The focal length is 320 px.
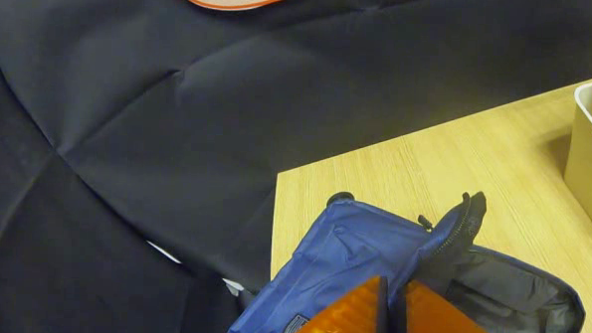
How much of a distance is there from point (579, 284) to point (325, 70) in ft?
1.940

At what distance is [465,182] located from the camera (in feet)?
1.732

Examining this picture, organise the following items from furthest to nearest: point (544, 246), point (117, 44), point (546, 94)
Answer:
point (546, 94), point (117, 44), point (544, 246)

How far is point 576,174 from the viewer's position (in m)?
0.372

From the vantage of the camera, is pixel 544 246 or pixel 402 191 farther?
pixel 402 191

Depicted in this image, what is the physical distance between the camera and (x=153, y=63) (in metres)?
0.499

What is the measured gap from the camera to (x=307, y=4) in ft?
1.435

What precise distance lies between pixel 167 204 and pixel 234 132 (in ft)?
0.756

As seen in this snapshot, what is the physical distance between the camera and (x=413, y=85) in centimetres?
55.9

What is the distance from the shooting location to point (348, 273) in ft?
1.279

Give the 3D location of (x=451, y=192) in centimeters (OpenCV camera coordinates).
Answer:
(27.9, 5.7, 52.8)

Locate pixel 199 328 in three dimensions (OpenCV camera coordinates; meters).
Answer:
(-0.234, 0.392, 0.591)

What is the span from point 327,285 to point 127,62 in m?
0.512

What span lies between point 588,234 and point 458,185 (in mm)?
266

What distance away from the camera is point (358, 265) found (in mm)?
393

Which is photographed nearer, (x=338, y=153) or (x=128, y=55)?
(x=128, y=55)

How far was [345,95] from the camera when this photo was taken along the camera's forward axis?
586mm
